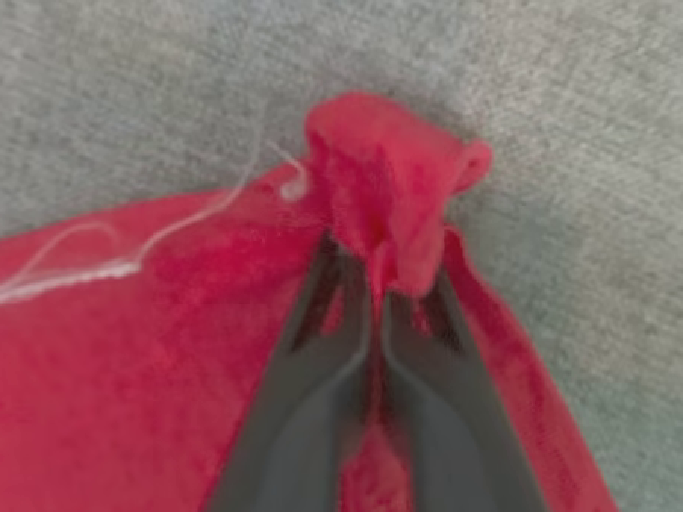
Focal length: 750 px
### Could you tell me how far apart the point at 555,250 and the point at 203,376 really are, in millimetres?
It comes to 49 millimetres.

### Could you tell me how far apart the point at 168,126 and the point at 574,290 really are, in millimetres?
It comes to 56 millimetres.

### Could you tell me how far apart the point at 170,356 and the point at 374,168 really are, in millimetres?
It comes to 38 millimetres.

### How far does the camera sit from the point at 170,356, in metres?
Approximately 0.101 metres.

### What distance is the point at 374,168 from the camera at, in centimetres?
Somewhere near 8.7 centimetres.

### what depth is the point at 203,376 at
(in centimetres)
Roughly 10.1 centimetres from the viewpoint.

